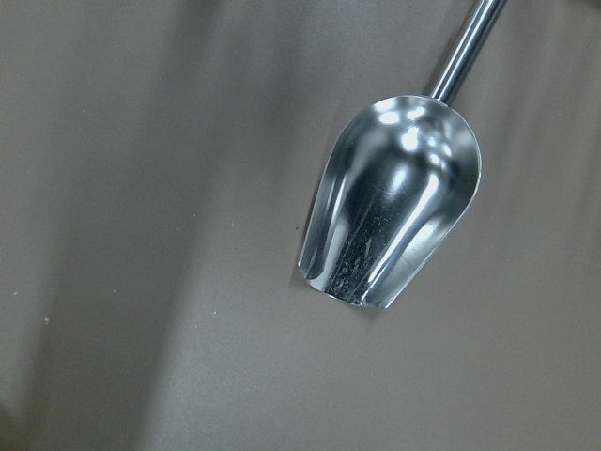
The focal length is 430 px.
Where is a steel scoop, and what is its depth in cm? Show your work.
Pixel: (395, 217)
Endpoints: (355, 117), (479, 179)
Size in the image = sqrt((479 - 355)^2 + (179 - 117)^2) = 139 px
Physical size ≈ 8.8 cm
Distance from the camera = focal length * physical size / size in the image = 430 * 8.8 / 139 = 27.2 cm
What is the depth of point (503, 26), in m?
0.319
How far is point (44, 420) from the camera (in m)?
0.299
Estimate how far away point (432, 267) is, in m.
0.320
